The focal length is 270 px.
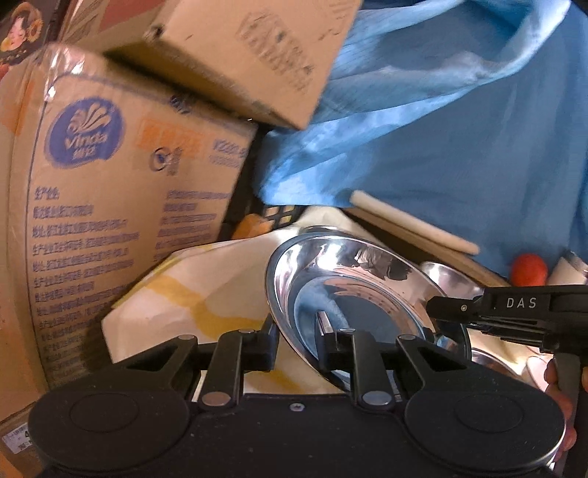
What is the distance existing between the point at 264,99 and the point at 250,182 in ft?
0.477

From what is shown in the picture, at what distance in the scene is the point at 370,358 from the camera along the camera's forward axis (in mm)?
80

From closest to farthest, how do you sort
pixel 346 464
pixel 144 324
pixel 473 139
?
pixel 346 464, pixel 144 324, pixel 473 139

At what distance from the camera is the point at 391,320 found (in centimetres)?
19.8

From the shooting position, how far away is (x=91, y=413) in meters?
0.043

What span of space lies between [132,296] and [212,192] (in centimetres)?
11.5

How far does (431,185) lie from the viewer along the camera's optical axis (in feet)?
1.297

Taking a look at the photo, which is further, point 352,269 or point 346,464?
point 352,269

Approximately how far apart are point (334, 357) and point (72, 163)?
0.154 m

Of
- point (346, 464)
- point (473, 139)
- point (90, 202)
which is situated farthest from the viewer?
point (473, 139)

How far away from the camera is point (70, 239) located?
0.375 ft

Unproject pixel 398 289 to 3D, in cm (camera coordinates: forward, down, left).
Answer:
(21.0, 2.9, -8.2)

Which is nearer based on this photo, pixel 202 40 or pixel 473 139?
pixel 202 40

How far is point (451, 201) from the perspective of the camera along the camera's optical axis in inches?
15.59

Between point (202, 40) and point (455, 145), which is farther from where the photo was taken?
point (455, 145)

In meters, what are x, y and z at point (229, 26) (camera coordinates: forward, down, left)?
(0.101, -0.115, 0.034)

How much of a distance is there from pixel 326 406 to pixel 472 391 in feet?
0.130

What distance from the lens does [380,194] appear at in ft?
1.358

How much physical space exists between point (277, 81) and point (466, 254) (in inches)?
15.62

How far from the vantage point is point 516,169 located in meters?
0.328

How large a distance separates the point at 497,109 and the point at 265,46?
41.2 cm

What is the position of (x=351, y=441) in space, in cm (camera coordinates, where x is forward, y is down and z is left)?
(4.6, 3.8, -1.1)

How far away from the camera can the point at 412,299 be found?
7.98 inches
